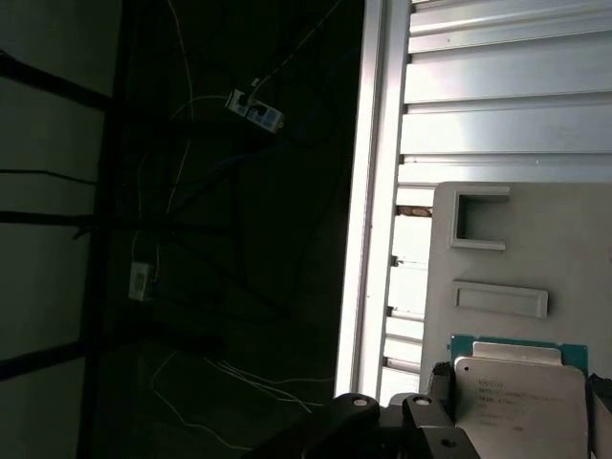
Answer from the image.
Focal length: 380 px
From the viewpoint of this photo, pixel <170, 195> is 1193 mm away.
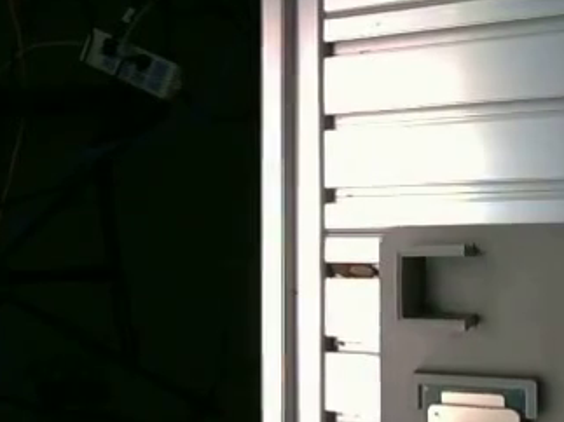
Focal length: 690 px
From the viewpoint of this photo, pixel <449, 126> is 342 mm away.
